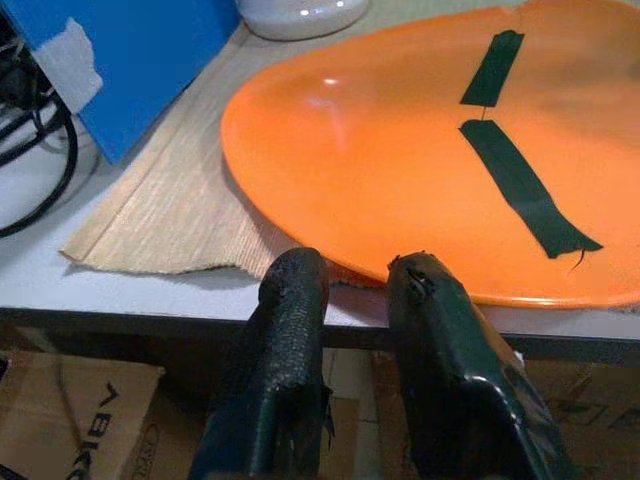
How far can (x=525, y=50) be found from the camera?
245mm

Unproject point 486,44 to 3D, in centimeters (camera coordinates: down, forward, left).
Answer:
(-12.2, 25.3, -10.1)

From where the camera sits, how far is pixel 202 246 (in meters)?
0.18

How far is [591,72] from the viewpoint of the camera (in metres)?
0.22

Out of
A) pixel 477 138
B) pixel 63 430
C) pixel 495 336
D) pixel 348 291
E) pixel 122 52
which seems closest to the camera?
pixel 495 336

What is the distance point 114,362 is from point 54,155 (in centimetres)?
17.7

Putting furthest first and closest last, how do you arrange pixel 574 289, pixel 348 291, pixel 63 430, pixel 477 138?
pixel 63 430, pixel 477 138, pixel 348 291, pixel 574 289

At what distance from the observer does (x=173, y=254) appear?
0.18 meters

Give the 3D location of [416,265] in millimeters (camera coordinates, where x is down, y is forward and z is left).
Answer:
(5, 86, -19)

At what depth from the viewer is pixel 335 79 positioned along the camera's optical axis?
247 mm

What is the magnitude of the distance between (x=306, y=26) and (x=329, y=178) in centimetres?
18.5

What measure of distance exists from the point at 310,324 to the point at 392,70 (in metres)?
0.22

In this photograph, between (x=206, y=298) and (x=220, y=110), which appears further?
(x=220, y=110)

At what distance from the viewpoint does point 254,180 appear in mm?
181

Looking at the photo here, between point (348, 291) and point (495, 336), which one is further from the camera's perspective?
point (348, 291)

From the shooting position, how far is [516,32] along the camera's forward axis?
255 mm

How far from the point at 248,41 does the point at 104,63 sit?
145 mm

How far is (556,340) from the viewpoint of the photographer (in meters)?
0.13

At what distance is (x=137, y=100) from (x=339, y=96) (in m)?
0.12

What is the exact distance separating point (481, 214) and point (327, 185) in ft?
0.22

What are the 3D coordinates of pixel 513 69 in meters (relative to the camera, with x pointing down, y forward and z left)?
(-0.099, 0.234, -0.109)

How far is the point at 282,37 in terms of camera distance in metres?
0.32

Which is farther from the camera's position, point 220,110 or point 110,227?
point 220,110
